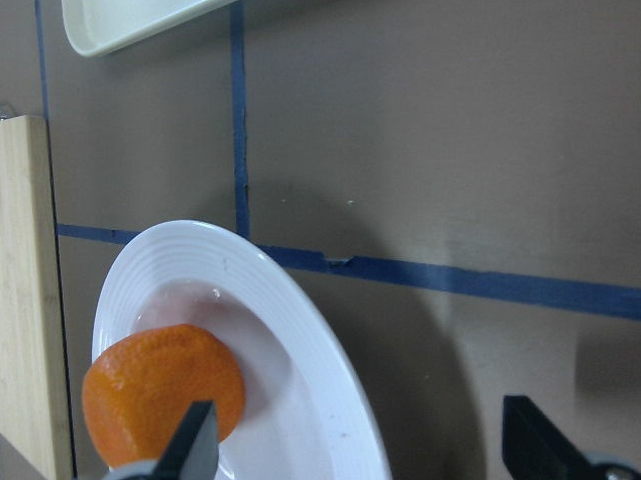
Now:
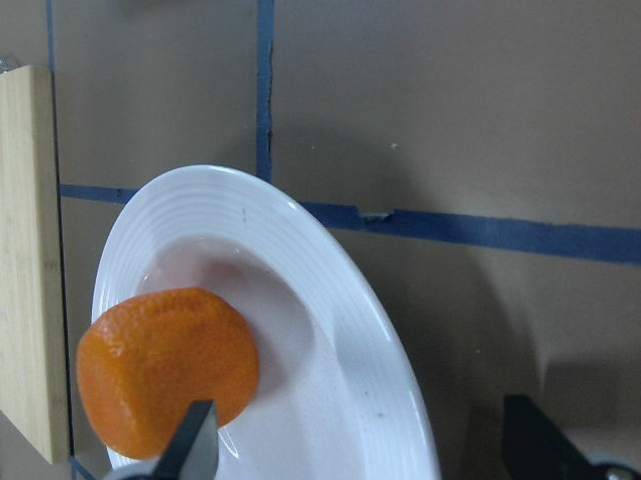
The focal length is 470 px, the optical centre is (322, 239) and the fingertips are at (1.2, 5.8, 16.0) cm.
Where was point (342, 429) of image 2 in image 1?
[318, 447]
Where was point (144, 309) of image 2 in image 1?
[141, 346]
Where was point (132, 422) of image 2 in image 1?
[134, 446]
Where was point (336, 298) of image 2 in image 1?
[304, 338]
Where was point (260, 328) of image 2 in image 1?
[245, 358]
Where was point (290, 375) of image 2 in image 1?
[272, 400]
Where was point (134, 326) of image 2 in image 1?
[133, 362]
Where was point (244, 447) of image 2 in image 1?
[235, 464]
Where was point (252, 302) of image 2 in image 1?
[236, 335]
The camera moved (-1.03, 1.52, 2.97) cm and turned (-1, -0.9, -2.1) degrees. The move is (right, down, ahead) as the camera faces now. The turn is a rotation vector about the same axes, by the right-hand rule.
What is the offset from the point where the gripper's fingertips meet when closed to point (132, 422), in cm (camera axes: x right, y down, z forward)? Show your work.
Match in image 1: (134, 446)
Lens distortion: small
Without the rotation = (134, 446) rotated by (1, 0.9, 2.1) degrees = (137, 428)
Shift in y = 428 - 422 = 6 px, too small to triangulate
Depth by eye: about 17.7 cm
Right of the camera = (x - centre x) * depth / focal length = (132 - 322) * 17.7 / 470 = -7.2 cm
Down from the camera = (y - centre y) * depth / focal length = (422 - 239) * 17.7 / 470 = 6.9 cm
Offset = (right, down, depth) - fingertips = (-7.2, 6.9, 17.7) - (1.2, 5.8, 16.0) = (-8.4, 1.1, 1.7) cm
Is that point where the fingertips would close? no
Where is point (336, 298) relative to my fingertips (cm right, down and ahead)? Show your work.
Match in image 1: (304, 338)
Lens distortion: small
Without the rotation = (304, 338) rotated by (1, 0.9, 2.1) degrees = (308, 329)
Shift in y = 329 - 298 = 31 px
Pixels from centre = 329 - 239 = 90 px
Depth = (focal length * move down - pixels from centre * move ahead) / shift = (470 * 1.52 - 90 * 2.97) / 31 = (714.4 - 267.3) / 31 = 447.1 / 31 = 14.4 cm
Right of the camera = (x - centre x) * depth / focal length = (336 - 322) * 14.4 / 470 = 0.4 cm
Down from the camera = (y - centre y) * depth / focal length = (298 - 239) * 14.4 / 470 = 1.8 cm
Offset = (right, down, depth) - fingertips = (0.4, 1.8, 14.4) - (1.2, 5.8, 16.0) = (-0.8, -4.0, -1.6) cm
Is that point where the fingertips would close? no
